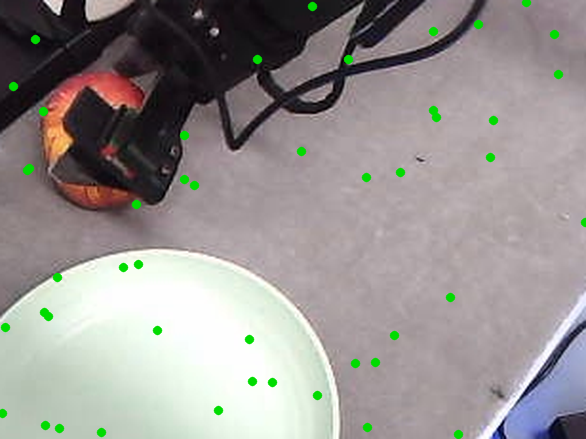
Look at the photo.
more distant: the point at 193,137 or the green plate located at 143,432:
The point at 193,137.
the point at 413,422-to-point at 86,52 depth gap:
135 millimetres.
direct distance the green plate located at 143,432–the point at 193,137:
203 millimetres.
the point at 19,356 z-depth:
460 millimetres.
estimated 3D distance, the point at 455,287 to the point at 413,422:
89 millimetres.
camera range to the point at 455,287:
508 millimetres.
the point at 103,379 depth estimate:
468 millimetres.
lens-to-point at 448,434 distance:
458 millimetres.
